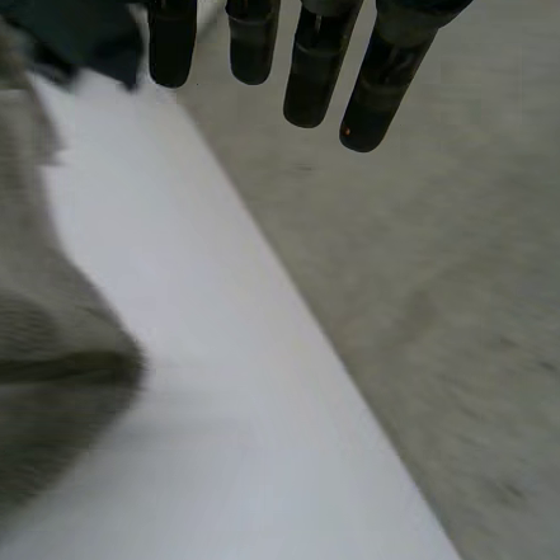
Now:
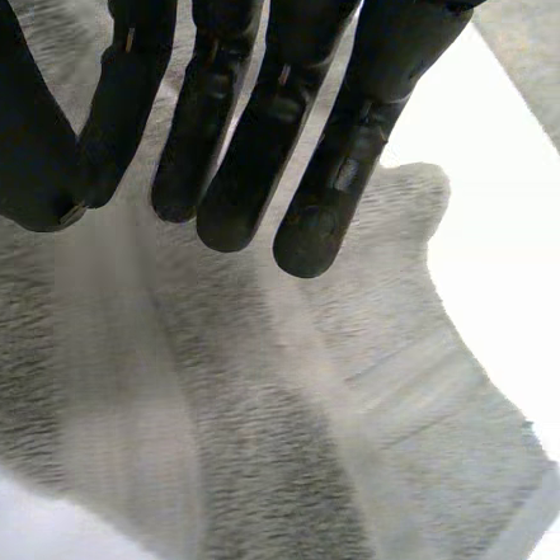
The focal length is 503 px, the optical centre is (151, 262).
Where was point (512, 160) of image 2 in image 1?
[284, 381]
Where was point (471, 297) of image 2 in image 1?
out of view
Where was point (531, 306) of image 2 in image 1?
out of view
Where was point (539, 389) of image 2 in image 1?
out of view
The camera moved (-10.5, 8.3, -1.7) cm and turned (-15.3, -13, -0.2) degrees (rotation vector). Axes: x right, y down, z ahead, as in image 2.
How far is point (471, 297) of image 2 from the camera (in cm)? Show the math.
Same point in image 1: out of view, so can't triangulate
Depth by eye ≈ 30.0 cm
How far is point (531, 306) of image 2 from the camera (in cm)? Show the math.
Same point in image 1: out of view, so can't triangulate
Depth by eye ≈ 33.6 cm
